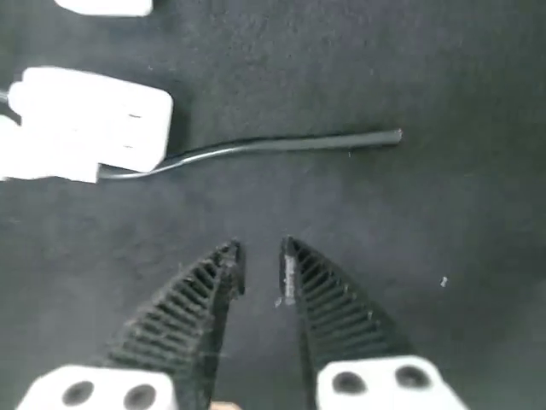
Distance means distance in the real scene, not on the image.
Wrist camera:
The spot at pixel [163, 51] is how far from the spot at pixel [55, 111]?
4.6 cm
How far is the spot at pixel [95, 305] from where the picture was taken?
19.0 cm
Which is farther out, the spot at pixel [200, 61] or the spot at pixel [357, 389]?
the spot at pixel [200, 61]
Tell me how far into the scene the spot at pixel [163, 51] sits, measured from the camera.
15.5 cm
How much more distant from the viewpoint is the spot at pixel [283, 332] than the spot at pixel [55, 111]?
5.3 cm
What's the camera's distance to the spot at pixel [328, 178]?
17.2 cm
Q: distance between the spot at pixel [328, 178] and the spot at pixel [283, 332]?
8.2 cm
